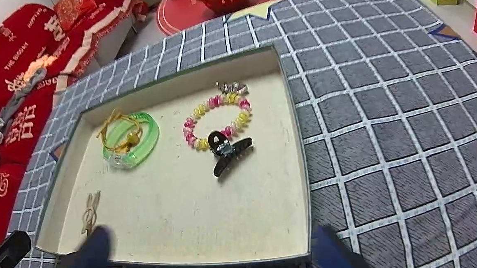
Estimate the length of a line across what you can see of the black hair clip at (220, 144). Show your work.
Actual size ≈ 3.0 cm
Endpoints: (210, 133), (234, 159)
Size in pixels = √((234 - 210)² + (159 - 133)²) = 35 px
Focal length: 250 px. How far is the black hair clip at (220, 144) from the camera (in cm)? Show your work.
Distance from the camera = focal length · actual size / size in pixels = 250 · 3.0 / 35 = 21.4 cm
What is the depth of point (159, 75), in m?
0.361
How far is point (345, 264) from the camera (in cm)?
8.0
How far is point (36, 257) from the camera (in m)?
0.270
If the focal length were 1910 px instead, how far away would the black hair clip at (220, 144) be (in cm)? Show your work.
Distance from the camera = focal length · actual size / size in pixels = 1910 · 3.0 / 35 = 163.7 cm
